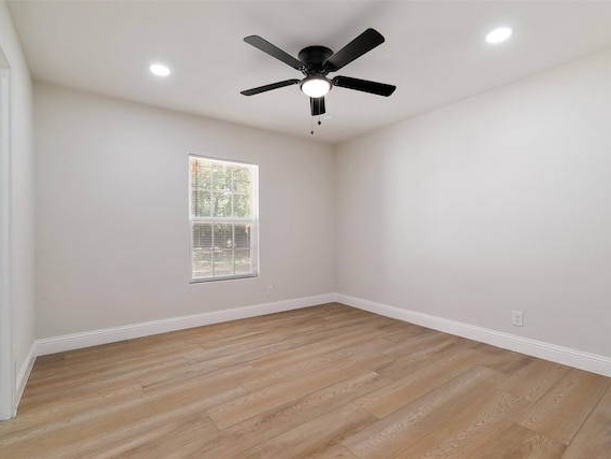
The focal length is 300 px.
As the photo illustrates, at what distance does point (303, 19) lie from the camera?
2.02 meters

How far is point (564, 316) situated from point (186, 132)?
4246 mm

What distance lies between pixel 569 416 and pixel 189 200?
12.6ft

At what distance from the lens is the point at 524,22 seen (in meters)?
2.05

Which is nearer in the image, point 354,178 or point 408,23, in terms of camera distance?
point 408,23

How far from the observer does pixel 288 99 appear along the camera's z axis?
10.5 ft

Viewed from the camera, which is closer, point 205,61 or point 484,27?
point 484,27

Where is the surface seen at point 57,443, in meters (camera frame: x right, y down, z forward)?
(-1.35, 1.17, 1.62)

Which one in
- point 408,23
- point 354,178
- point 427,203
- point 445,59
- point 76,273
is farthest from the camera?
point 354,178

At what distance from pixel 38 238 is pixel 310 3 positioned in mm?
3094

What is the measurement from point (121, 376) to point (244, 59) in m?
2.75

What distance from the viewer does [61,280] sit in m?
2.87

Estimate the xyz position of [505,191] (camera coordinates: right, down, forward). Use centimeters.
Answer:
(197, -37, 294)

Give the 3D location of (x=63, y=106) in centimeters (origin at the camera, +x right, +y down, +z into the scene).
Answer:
(-236, -120, 290)

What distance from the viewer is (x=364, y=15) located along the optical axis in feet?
6.49

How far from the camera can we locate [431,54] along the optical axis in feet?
7.95

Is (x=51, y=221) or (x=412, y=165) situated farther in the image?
(x=412, y=165)

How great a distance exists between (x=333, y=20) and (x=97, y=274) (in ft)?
10.4

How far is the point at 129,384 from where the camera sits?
224cm

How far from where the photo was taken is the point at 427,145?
362 cm

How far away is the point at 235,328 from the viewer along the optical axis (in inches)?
139

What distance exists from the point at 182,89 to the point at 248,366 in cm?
270

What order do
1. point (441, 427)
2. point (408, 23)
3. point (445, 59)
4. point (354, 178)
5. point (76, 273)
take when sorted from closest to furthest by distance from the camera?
point (441, 427), point (408, 23), point (445, 59), point (76, 273), point (354, 178)
